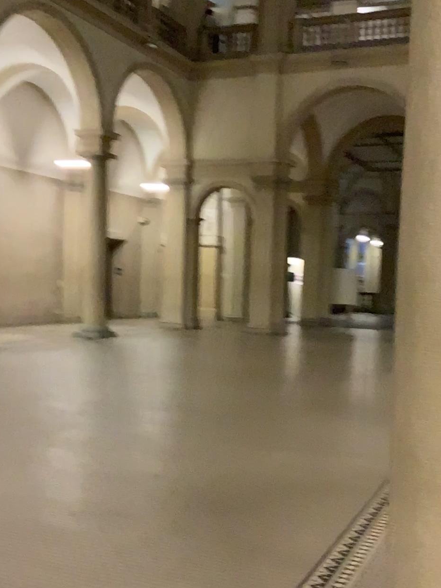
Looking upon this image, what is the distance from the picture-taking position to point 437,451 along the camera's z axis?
6.50ft

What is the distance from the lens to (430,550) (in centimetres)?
199

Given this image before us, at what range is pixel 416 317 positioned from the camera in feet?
6.63

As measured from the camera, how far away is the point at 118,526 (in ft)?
14.0

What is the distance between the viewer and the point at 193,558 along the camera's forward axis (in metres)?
3.83

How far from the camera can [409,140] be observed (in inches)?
82.0

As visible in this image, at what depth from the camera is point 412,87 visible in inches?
83.2
